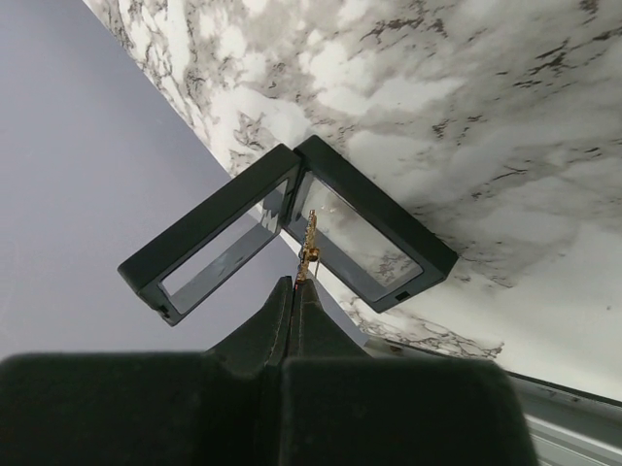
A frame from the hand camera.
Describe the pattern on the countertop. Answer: It has a marble pattern, white with grey and dark veins.
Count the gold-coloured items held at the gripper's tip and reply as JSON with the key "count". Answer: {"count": 1}
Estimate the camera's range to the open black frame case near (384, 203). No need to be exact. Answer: 132 mm
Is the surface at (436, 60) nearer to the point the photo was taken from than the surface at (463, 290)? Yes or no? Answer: Yes
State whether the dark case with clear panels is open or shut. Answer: Open
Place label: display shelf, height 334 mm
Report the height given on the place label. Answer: The height given on the label is 334 mm.
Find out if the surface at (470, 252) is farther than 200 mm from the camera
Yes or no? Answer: No
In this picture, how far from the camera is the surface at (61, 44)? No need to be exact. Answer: 216 mm
